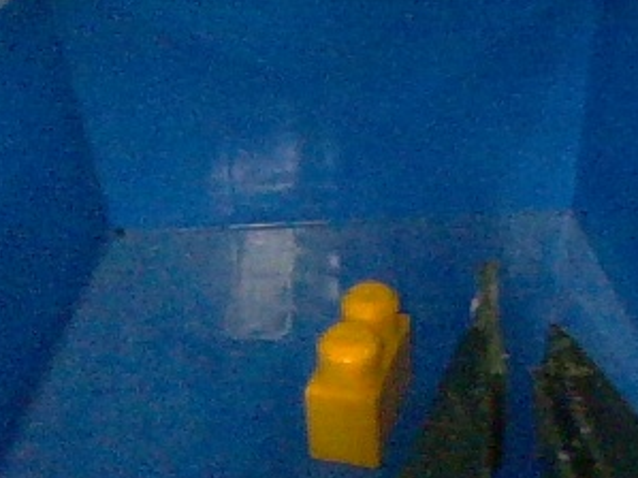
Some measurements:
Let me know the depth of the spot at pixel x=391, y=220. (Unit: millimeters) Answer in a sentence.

In this image, the depth of the spot at pixel x=391, y=220 is roughly 567 millimeters.

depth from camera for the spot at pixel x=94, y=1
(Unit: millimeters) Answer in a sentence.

From the lens, the spot at pixel x=94, y=1 is about 522 millimeters away.

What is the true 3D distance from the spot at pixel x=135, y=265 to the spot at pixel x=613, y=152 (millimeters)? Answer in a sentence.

In the real scene, the spot at pixel x=135, y=265 and the spot at pixel x=613, y=152 are separated by 293 millimeters, point to point.

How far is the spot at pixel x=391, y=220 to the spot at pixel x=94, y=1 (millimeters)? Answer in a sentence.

The real-world distance between the spot at pixel x=391, y=220 and the spot at pixel x=94, y=1 is approximately 225 millimeters.

